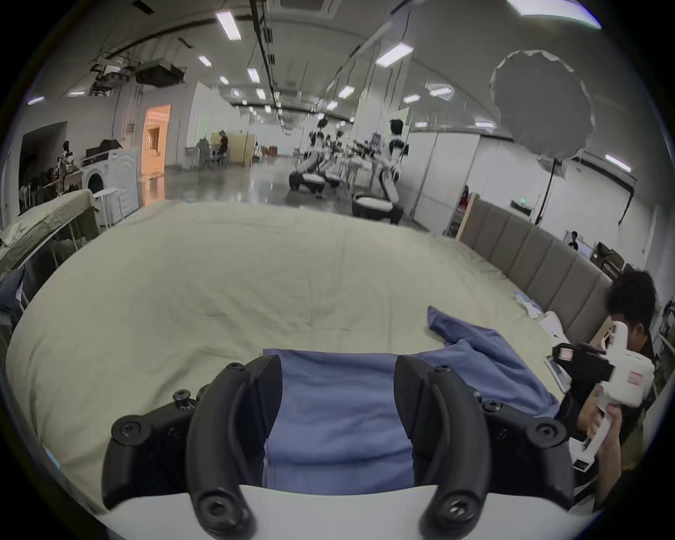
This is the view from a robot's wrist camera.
The surface at 267,233 lies at roughly sixty-four centimetres from the camera.
The surface at 175,203 lies at roughly seventy-four centimetres from the camera.
The surface at 403,191 lies at roughly three hundred eighty-six centimetres from the camera.
The surface at 428,184 lies at roughly three hundred eleven centimetres from the camera.
The surface at 202,166 lies at roughly four hundred ninety-seven centimetres from the camera.
The surface at 384,300 lies at roughly forty-six centimetres from the camera.
The surface at 403,191 lies at a distance from the surface at 384,300 of about four hundred three centimetres.
